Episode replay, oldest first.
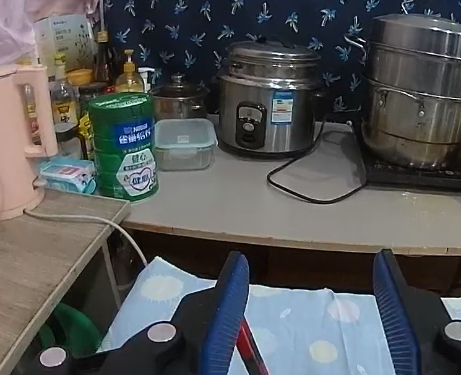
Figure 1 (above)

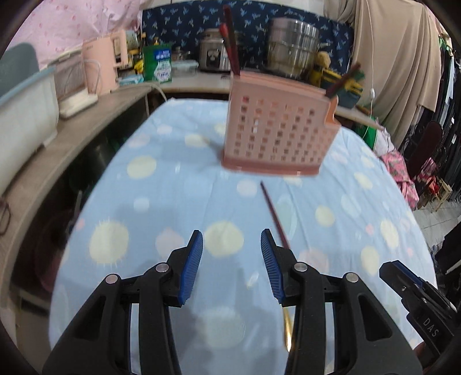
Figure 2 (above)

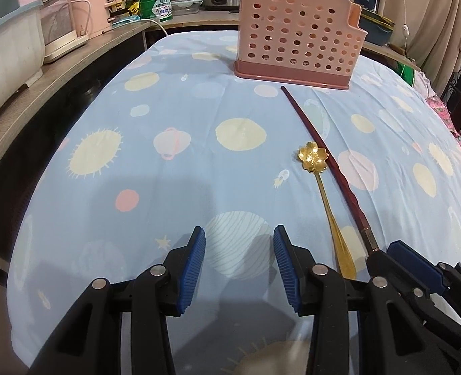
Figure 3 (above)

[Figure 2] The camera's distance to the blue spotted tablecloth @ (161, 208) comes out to 8.6 inches.
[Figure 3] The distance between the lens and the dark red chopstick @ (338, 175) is 6.2 inches.
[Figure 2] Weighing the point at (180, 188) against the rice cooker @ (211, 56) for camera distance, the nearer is the point at (180, 188).
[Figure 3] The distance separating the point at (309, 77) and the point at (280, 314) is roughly 11.2 inches.
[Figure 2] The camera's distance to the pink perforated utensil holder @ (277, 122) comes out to 8.9 inches.
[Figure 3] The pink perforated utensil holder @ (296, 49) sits 8.5 inches from the camera.
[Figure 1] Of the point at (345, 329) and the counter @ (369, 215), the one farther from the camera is the counter @ (369, 215).
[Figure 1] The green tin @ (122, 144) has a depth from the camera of 26.0 inches.
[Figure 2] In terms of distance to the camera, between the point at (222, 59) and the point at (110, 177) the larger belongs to the point at (222, 59).
